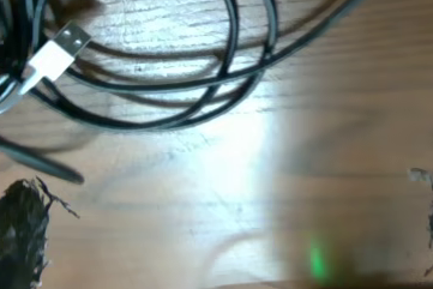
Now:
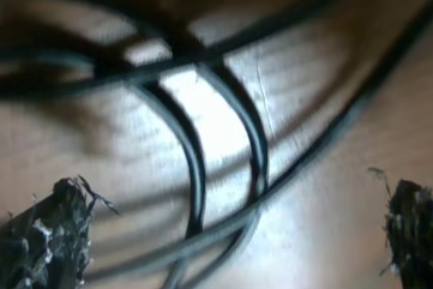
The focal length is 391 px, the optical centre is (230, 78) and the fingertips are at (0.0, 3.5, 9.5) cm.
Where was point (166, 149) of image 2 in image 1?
[217, 22]
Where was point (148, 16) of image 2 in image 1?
out of view
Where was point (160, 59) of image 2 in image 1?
out of view
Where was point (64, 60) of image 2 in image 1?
out of view
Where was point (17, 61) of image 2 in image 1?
out of view
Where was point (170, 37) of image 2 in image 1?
out of view
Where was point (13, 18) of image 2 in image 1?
out of view
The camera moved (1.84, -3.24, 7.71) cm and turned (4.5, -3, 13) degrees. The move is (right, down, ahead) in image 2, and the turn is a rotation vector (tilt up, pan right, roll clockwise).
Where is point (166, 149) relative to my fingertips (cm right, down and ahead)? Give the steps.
Same point in image 1: (217, 22)
Lens distortion: small
Corrected for the turn = (217, 22) rotated by (-4.5, 3, -13) degrees = (229, 55)
Shift in y = 55 - 149 = -94 px
Pixels from centre = 55 - 78 = -23 px
Depth = (focal length * move down - pixels from centre * move ahead) / shift = (391 * (-3.24) - (-23) * 7.71) / (-94) = (-1266.84 - (-177.33)) / (-94) = -1089.51 / (-94) = 11.6 cm
Right of the camera = (x - centre x) * depth / focal length = (166 - 230) * 11.6 / 391 = -1.9 cm
Down from the camera = (y - centre y) * depth / focal length = (149 - 78) * 11.6 / 391 = 2.1 cm
From the fingertips = (right, down, depth) - fingertips = (-1.9, 2.1, 11.6) - (0.0, 3.5, 9.5) = (-1.9, -1.4, 2.1) cm
Between the fingers? no
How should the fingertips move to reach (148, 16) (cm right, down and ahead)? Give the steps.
Same point in image 1: out of view, so can't triangulate
Estimated depth: about 9.4 cm
Right of the camera = (x - centre x) * depth / focal length = (148 - 230) * 9.4 / 391 = -2.0 cm
Down from the camera = (y - centre y) * depth / focal length = (16 - 78) * 9.4 / 391 = -1.5 cm
From the fingertips = (right, down, depth) - fingertips = (-2.0, -1.5, 9.4) - (0.0, 3.5, 9.5) = (-2.0, -5.0, -0.1) cm
Between the fingers? no
